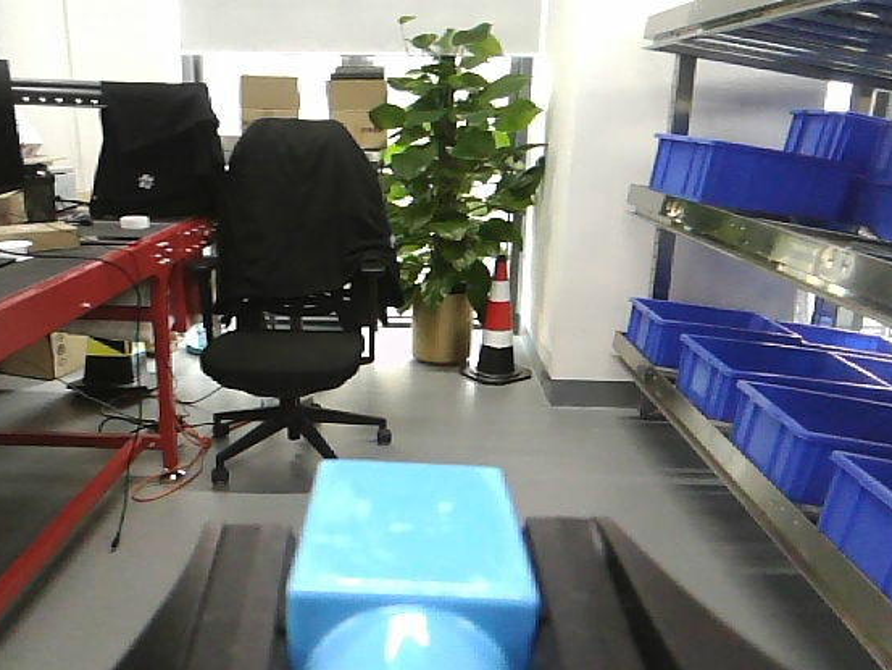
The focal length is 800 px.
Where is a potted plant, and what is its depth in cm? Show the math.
Location: (460, 178)
Opposite edges: (440, 33), (488, 294)
Apparent span = √((488 - 440)² + (294 - 33)²) = 265 px
Physical span ≈ 107.8 cm
Depth = focal length × physical span / apparent span = 800 × 107.8 / 265 = 325.4 cm
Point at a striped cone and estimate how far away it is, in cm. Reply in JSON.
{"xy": [496, 367], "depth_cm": 340.3}
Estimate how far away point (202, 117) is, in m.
2.54
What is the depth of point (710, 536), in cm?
222.6
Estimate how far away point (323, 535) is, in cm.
9.5
